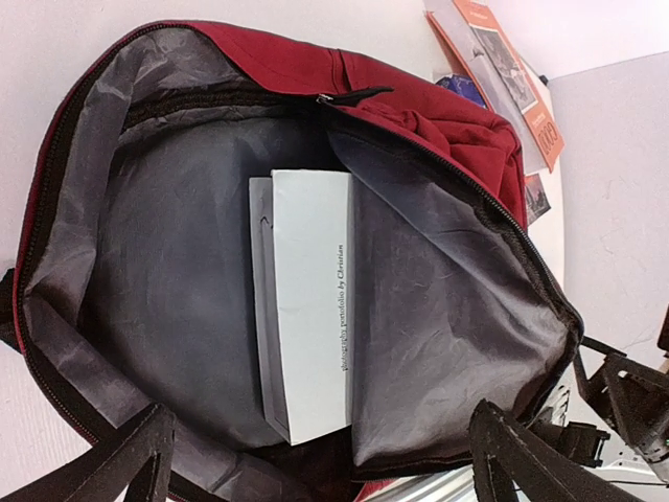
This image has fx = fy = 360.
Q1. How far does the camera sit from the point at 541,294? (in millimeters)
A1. 185 millimeters

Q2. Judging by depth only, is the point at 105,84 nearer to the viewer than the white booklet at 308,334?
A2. Yes

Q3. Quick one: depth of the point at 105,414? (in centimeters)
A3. 11.7 centimeters

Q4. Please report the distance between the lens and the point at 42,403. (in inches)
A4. 6.2 inches

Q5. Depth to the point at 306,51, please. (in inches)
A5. 8.6 inches

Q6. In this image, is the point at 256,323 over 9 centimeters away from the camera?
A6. Yes

